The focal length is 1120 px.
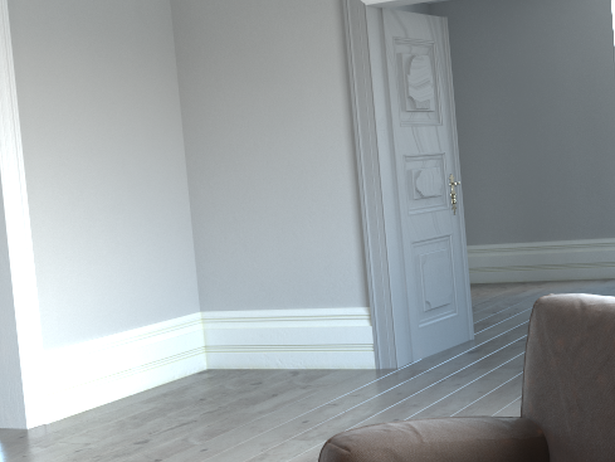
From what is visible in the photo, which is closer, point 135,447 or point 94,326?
point 135,447

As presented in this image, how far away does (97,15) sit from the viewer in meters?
6.36

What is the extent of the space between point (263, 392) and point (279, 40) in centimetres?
206

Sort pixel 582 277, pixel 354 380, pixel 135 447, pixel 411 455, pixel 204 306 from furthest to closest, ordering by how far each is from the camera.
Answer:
pixel 582 277 > pixel 204 306 > pixel 354 380 > pixel 135 447 > pixel 411 455

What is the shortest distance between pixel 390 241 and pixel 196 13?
1867 millimetres

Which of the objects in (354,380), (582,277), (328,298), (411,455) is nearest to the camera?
(411,455)

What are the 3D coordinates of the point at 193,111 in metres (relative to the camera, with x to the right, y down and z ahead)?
(-0.70, -0.74, 6.94)

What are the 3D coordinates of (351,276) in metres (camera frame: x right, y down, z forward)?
(0.26, 0.26, 6.48)

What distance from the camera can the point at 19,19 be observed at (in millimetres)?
5840

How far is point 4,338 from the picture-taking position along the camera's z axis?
18.8 feet

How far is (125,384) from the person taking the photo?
249 inches

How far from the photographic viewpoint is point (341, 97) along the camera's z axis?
641 cm

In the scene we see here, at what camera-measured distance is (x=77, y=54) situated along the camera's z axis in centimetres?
620

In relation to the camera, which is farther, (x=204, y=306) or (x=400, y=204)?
(x=204, y=306)

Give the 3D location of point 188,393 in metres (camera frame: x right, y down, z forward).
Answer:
(-0.66, 0.90, 6.25)

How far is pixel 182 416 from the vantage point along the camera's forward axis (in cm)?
564

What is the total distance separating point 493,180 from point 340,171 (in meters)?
4.08

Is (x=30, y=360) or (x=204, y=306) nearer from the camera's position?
(x=30, y=360)

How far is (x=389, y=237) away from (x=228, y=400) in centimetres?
131

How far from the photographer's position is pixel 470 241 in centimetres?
1040

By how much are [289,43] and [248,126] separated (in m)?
0.57

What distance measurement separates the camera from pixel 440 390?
561 cm

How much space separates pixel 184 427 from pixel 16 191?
147 cm
